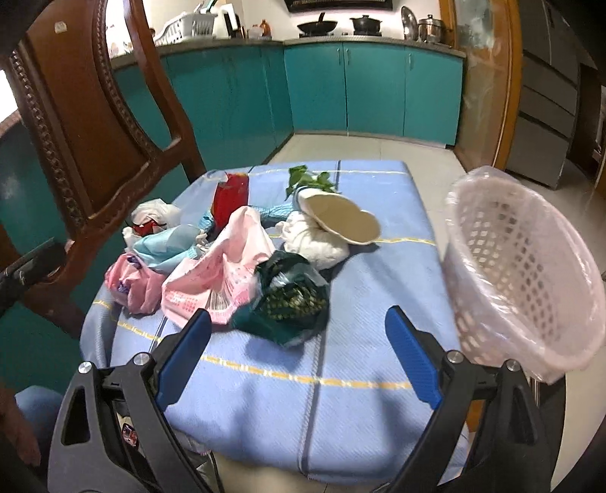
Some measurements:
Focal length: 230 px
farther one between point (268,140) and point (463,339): Point (268,140)
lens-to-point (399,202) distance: 28.8 centimeters
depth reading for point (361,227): 21.6 centimeters
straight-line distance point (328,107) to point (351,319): 175.8 centimeters
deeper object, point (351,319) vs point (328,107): Point (328,107)
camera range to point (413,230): 24.9 centimeters
